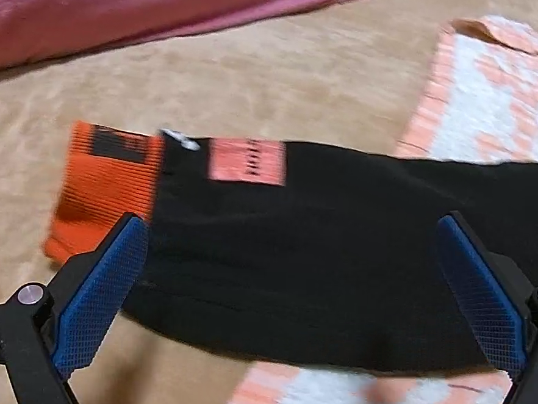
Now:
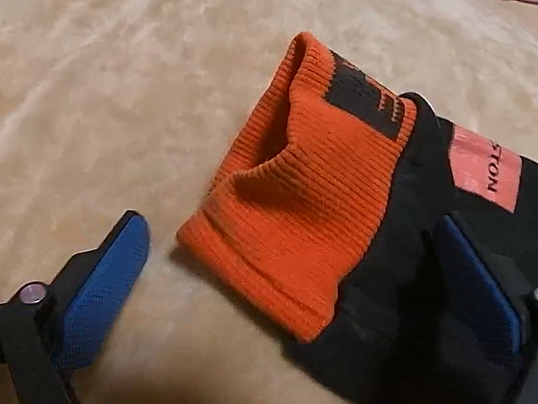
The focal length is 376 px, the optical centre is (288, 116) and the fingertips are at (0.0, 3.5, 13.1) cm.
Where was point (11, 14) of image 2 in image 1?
out of view
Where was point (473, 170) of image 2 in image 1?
[234, 164]
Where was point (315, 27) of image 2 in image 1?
[129, 103]
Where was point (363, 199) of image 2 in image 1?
[128, 203]
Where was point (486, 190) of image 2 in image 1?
[247, 175]
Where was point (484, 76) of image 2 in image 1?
[274, 89]
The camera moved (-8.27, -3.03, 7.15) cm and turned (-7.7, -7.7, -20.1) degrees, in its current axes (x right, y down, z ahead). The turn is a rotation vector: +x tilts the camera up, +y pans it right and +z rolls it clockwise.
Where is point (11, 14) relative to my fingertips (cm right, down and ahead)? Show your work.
Match in image 1: out of view, so can't triangulate
Depth ≈ 14.6 cm
Right of the camera ≈ -14.0 cm
Down from the camera ≈ -5.2 cm
Offset = (right, down, depth) - fingertips = (-14.0, -5.2, 14.6) - (0.0, 3.5, 13.1) = (-14.0, -8.7, 1.5) cm
Between the fingers? no
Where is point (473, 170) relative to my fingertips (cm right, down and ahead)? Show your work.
Match in image 1: (234, 164)
Lens distortion: too large to triangulate
Depth ≈ 14.2 cm
Right of the camera ≈ 7.7 cm
Down from the camera ≈ 2.2 cm
Offset = (right, down, depth) - fingertips = (7.7, 2.2, 14.2) - (0.0, 3.5, 13.1) = (7.7, -1.3, 1.1) cm
Between the fingers? no
